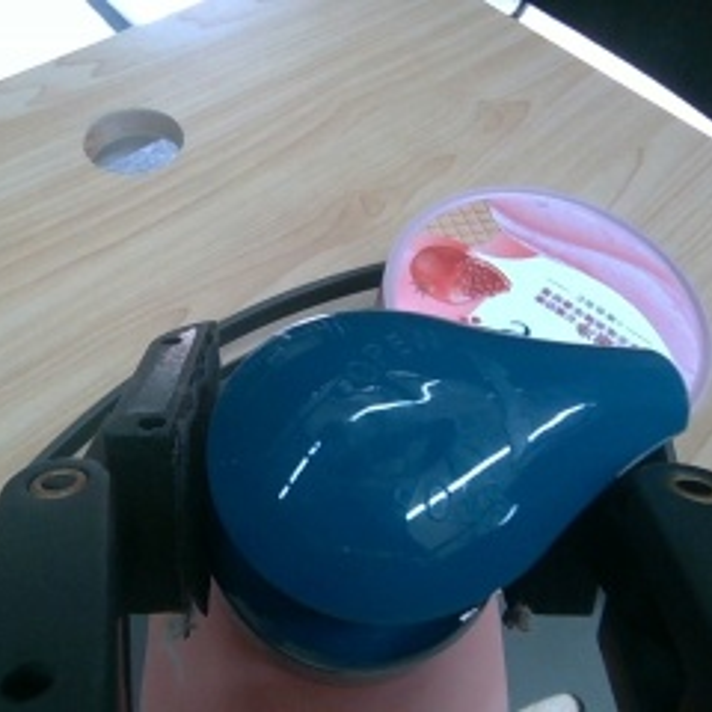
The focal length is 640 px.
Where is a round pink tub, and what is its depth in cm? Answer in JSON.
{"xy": [600, 280], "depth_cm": 19.4}
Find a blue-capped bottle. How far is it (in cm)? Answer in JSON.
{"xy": [422, 458], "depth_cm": 7.3}
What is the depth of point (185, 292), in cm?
27.5
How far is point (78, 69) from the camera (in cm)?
35.5
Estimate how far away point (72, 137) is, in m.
0.325
